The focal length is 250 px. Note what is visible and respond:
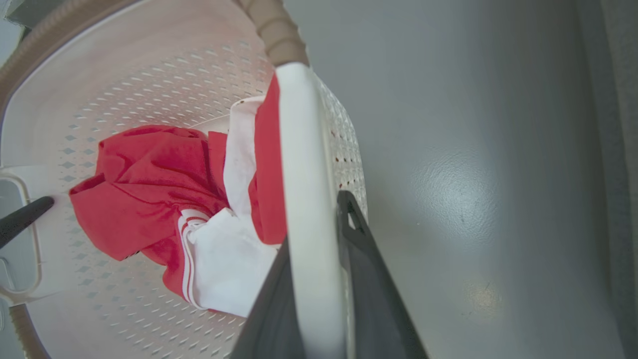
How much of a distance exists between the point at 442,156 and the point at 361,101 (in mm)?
97

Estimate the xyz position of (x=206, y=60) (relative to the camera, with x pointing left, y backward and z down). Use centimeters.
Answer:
(8.2, -17.5, -8.7)

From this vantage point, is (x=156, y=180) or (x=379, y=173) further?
(x=379, y=173)

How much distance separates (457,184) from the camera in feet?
0.770

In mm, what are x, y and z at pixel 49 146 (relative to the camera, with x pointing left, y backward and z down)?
(225, -193, -28)

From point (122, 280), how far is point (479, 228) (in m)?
0.350

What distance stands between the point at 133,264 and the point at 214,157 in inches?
5.62

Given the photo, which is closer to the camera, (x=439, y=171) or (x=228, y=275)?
(x=228, y=275)

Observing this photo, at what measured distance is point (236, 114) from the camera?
0.192 m

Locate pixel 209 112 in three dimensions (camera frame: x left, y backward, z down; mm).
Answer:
(107, -237, -66)

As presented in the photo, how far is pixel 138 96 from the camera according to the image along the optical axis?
0.672 ft

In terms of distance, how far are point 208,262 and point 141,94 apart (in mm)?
153

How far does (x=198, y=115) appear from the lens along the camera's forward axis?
0.240 metres

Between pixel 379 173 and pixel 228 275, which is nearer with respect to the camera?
pixel 228 275

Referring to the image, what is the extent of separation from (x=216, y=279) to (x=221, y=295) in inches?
0.61

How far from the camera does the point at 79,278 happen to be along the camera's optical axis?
0.214 metres

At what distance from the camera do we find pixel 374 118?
9.76 inches

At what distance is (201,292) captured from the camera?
0.655 ft

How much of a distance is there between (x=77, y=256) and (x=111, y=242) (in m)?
0.058

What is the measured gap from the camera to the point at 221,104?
9.04 inches

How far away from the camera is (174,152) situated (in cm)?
20.8
